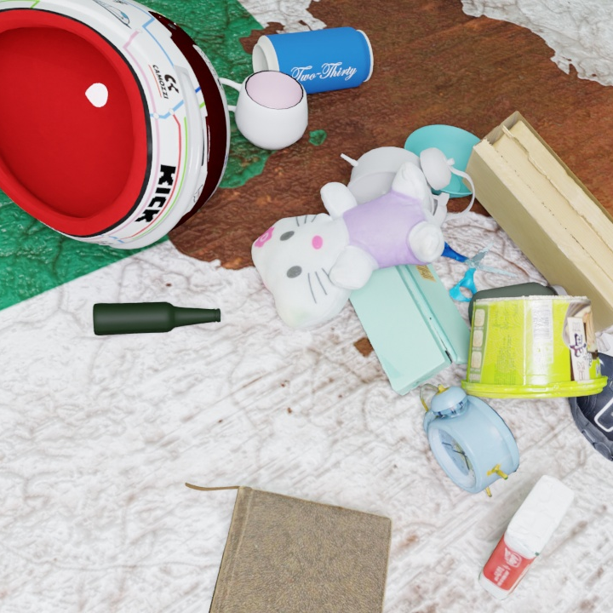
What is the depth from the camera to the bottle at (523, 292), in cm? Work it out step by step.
Opposite edges: (468, 315), (563, 288)
Physical span across the view ≈ 11.3 cm
Apparent span = √((563 − 468)² + (315 − 288)²) = 99 px
Focal length ≈ 780 px
Distance = focal length × physical span ÷ apparent span = 780 × 11.3 ÷ 99 = 89.0 cm
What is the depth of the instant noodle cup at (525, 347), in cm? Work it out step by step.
Opposite edges: (462, 380), (606, 380)
Physical span across the view ≈ 14.6 cm
Apparent span = 606 − 462 = 144 px
Distance = focal length × physical span ÷ apparent span = 780 × 14.6 ÷ 144 = 79.1 cm
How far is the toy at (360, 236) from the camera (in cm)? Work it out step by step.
Opposite edges: (272, 299), (444, 202)
Physical span across the view ≈ 20.9 cm
Apparent span = √((444 − 272)² + (299 − 202)²) = 197 px
Distance = focal length × physical span ÷ apparent span = 780 × 20.9 ÷ 197 = 82.8 cm
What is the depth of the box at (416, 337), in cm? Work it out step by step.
Opposite edges: (377, 270), (431, 378)
Physical span across the view ≈ 13.5 cm
Apparent span = √((431 − 377)² + (378 − 270)²) = 121 px
Distance = focal length × physical span ÷ apparent span = 780 × 13.5 ÷ 121 = 87.0 cm
